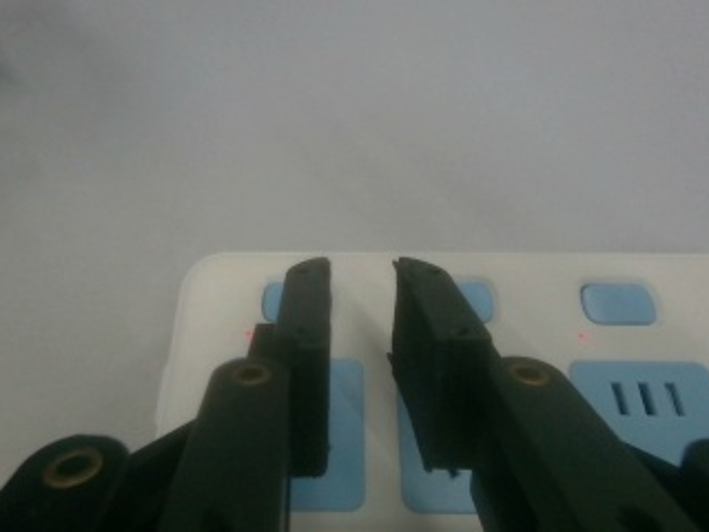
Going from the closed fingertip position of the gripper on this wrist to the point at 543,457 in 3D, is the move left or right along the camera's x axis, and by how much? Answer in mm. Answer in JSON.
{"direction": "right", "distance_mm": 20}

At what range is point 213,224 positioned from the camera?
17.4 cm

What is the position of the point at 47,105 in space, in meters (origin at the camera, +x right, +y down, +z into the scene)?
(-0.133, -0.070, 0.198)

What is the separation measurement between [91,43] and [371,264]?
7.29 inches

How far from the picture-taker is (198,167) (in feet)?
0.609

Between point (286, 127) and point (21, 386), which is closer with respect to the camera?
point (21, 386)

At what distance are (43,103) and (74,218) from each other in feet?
0.219

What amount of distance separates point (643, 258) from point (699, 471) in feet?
0.312

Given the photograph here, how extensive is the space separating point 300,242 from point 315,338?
0.100 metres

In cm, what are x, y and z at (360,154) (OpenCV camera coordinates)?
(0.2, -4.4, 19.1)

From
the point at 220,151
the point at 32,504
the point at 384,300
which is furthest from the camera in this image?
the point at 220,151

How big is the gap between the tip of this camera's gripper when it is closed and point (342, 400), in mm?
26

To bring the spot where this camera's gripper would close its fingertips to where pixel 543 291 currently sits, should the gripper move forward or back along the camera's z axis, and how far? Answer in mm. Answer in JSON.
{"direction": "forward", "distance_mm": 19}

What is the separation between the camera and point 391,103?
204 millimetres

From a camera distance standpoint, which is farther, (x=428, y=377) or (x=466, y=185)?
(x=466, y=185)

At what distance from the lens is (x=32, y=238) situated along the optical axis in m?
0.168

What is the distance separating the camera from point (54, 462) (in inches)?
2.17

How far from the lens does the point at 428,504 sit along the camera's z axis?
4.19 inches

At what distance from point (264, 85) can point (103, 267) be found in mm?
103

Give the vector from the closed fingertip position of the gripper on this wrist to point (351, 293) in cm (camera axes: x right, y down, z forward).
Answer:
(-0.2, 0.1, 1.7)

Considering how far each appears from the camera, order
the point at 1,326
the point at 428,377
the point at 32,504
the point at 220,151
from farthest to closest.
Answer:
the point at 220,151 → the point at 1,326 → the point at 428,377 → the point at 32,504

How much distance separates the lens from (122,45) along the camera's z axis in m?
0.217

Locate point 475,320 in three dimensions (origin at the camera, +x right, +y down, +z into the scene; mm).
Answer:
(19, 9, 79)

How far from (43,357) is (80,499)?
0.121 metres

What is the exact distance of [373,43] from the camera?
22.2 centimetres

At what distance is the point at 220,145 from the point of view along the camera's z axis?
191mm

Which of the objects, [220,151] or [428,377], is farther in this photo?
[220,151]
